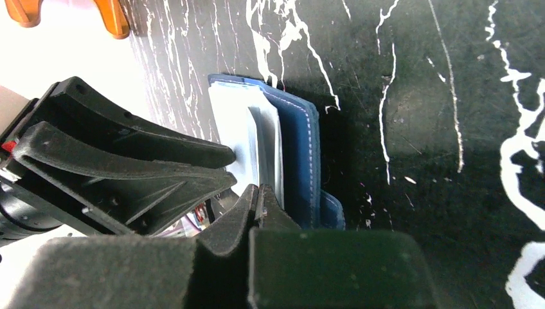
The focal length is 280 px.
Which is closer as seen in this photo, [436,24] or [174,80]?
[436,24]

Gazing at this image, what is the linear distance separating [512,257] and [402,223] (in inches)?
1.48

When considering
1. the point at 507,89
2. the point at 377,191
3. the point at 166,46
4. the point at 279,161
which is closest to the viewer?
the point at 507,89

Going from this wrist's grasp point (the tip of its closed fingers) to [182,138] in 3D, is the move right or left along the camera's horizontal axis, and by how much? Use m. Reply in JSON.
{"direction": "left", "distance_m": 0.059}

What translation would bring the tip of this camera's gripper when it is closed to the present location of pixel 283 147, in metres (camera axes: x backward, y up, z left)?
(-0.009, 0.023, -0.014)

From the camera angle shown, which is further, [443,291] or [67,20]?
[67,20]

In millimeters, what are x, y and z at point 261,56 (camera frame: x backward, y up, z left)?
(-169, 61, 7)

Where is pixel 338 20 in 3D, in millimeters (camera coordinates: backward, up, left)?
(-112, 55, -26)

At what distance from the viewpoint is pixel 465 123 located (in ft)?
0.274

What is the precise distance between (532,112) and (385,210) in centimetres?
6.5

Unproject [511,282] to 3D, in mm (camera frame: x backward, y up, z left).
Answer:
(-86, -39, -74)

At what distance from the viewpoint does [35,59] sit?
55.8cm

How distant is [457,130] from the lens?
0.086 m

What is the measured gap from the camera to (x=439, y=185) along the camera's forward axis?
9.7 cm

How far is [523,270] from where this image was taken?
82 millimetres

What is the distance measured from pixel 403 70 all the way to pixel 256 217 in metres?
0.072

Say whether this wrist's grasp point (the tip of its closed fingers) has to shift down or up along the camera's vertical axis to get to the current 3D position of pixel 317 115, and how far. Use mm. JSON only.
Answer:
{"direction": "up", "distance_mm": 38}

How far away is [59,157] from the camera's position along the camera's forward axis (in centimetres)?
14.5

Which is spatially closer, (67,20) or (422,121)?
(422,121)

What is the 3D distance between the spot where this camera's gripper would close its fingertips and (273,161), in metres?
0.022

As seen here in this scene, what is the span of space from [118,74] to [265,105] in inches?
24.35

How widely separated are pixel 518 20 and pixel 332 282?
0.260 feet

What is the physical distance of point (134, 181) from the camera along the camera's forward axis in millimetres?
178

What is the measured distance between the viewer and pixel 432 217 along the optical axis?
103mm

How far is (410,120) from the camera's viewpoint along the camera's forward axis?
0.099m

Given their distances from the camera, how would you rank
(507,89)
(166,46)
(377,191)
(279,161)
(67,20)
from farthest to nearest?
(67,20)
(166,46)
(279,161)
(377,191)
(507,89)

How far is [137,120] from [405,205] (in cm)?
18.0
